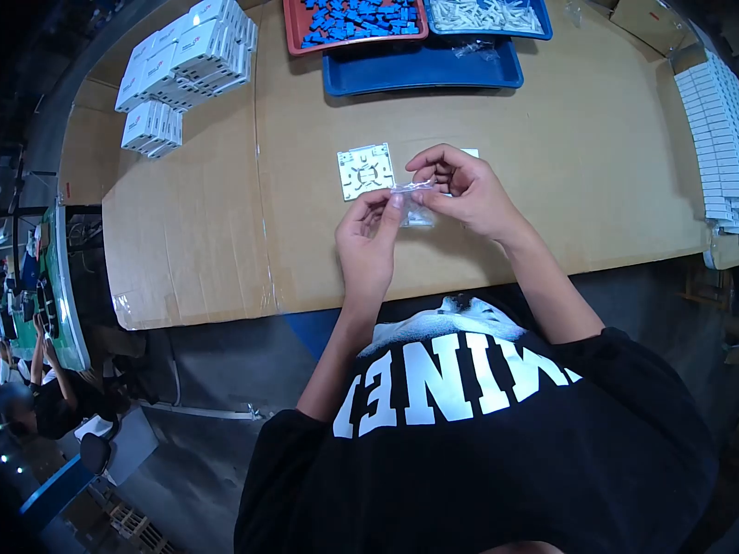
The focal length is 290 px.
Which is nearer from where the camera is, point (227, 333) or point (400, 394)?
point (400, 394)

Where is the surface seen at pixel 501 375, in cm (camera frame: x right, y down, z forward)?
(12.3, 9.2, 23.5)

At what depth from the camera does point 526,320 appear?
0.41 meters

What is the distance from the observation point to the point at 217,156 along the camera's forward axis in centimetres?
48.9

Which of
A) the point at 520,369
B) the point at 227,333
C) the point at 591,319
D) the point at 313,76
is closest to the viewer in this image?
the point at 520,369

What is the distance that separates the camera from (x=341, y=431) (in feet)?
0.81

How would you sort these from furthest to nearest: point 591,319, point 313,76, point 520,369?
point 313,76 → point 591,319 → point 520,369

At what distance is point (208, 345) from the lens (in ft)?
4.52

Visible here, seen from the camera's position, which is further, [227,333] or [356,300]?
[227,333]

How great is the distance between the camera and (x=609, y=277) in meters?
1.22

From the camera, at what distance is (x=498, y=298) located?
46.8 cm

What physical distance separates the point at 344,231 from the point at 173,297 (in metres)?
0.48

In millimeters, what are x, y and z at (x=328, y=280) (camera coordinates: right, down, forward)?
(-73, 7, 503)

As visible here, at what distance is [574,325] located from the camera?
30.5cm

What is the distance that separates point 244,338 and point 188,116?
1.11m

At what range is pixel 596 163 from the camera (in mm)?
410

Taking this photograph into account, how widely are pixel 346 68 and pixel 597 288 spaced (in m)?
1.69

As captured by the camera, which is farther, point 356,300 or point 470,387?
point 356,300

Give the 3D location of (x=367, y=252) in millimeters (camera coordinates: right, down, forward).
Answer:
(-2, -27, 317)

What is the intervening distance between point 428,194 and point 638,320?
152.2 centimetres

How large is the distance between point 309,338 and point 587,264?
1.956 feet

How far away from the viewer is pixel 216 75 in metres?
0.39

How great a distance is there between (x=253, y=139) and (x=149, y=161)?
326mm
